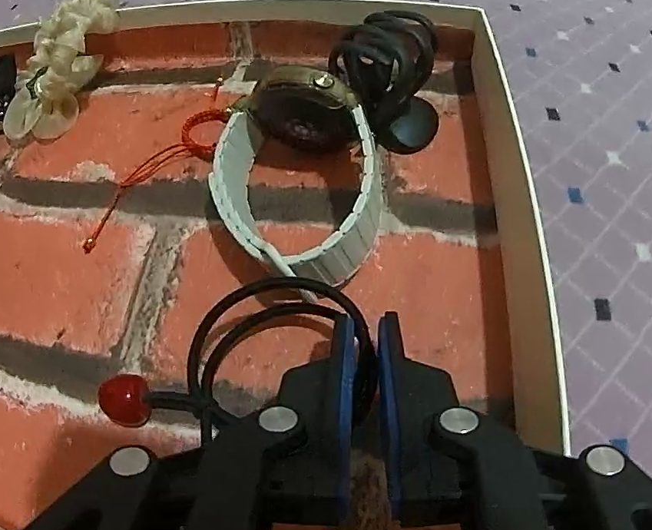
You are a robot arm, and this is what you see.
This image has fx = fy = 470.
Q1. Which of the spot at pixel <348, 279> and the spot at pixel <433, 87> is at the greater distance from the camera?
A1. The spot at pixel <433, 87> is the farther one.

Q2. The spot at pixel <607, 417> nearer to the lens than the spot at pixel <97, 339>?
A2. yep

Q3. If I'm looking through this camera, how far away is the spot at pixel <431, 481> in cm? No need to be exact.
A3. Roughly 6 cm.

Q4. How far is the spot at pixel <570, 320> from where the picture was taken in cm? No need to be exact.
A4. It's about 15 cm away.

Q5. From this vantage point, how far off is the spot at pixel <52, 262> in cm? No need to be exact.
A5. 17 cm or so.

